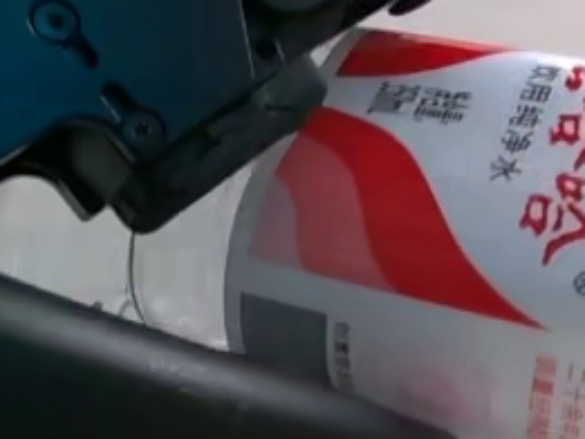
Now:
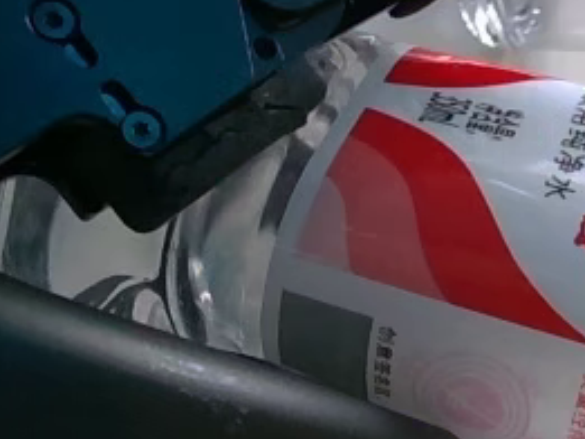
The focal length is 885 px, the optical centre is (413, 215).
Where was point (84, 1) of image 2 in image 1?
on the gripper
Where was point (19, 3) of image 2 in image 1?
on the gripper
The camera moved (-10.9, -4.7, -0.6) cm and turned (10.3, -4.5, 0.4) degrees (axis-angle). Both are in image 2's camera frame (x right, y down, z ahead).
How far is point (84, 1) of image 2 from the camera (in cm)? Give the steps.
In image 1: it moves with the camera, so can't triangulate
Depth: about 7.5 cm
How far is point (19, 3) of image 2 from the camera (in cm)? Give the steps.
In image 1: it moves with the camera, so can't triangulate
Depth: about 7.3 cm
